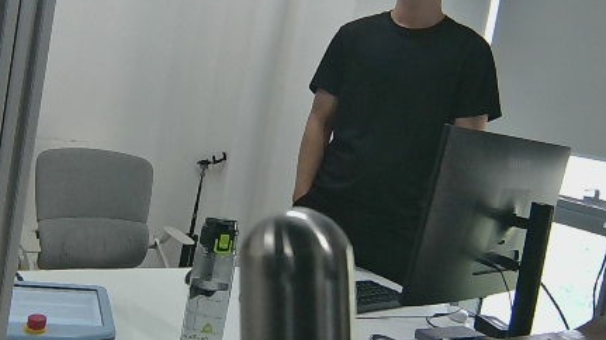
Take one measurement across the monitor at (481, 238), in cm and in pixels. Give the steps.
Real size ~ 31.5 cm
Edges: (468, 299), (505, 136)
Apparent size = sqrt((505 - 468)**2 + (299 - 136)**2) = 167 px
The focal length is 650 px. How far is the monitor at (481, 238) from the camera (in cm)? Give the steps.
Depth = focal length * real size / apparent size = 650 * 31.5 / 167 = 122.6 cm
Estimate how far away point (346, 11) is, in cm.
246.5
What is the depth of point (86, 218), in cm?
233.1
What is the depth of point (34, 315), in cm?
101.1
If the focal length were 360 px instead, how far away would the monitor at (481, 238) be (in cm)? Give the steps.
Depth = focal length * real size / apparent size = 360 * 31.5 / 167 = 67.9 cm
